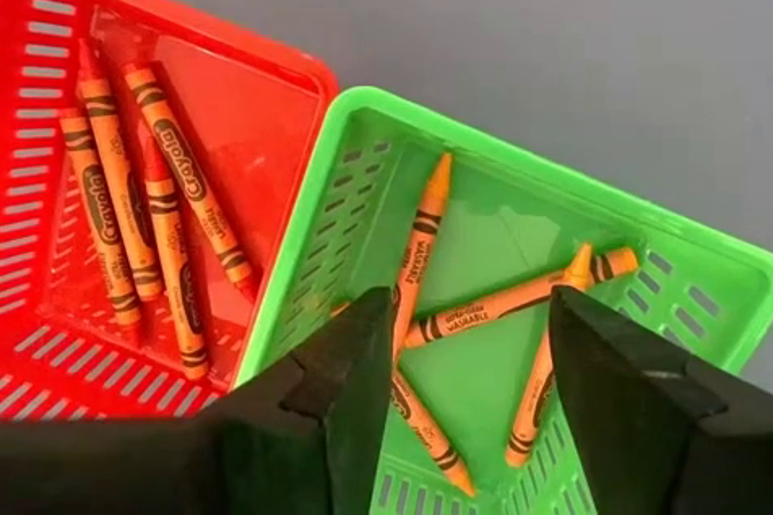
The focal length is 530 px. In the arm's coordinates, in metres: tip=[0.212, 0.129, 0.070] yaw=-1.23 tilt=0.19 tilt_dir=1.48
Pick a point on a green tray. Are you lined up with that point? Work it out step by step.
Green tray: at (721, 278)
Going straight down, the gripper lands at: (495, 217)
Offset right in the picture ≈ 0.059 m
Offset up in the picture ≈ -0.003 m
Picture right, in the arm's axes = (cos(yaw), sin(yaw)) = (cos(-1.23), sin(-1.23)) = (0.334, -0.942)
Picture up, in the arm's axes = (-sin(yaw), cos(yaw)) = (0.942, 0.334)
Move = offset right · picture right + offset up · picture up = 0.059 · (0.334, -0.942) + (-0.003) · (0.942, 0.334) = (0.017, -0.057) m
Goal = tip + move = (0.212, 0.129) + (0.017, -0.057) = (0.229, 0.072) m
Length of the move = √(0.017² + (-0.057)²) = 0.059 m
Lined up (within 0.02 m)? 0.059 ≥ 0.02, so no
